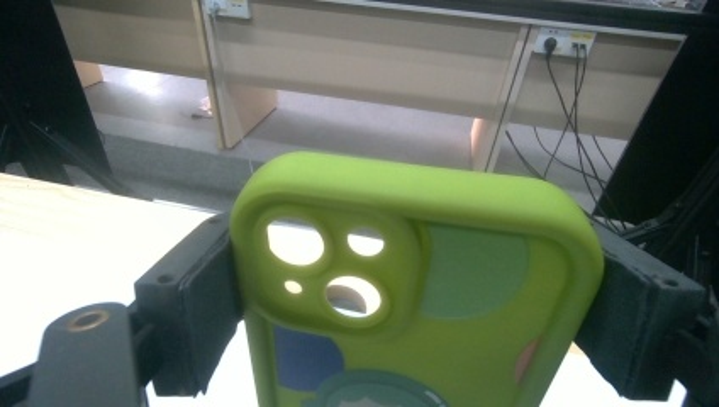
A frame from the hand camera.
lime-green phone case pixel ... [441, 297]
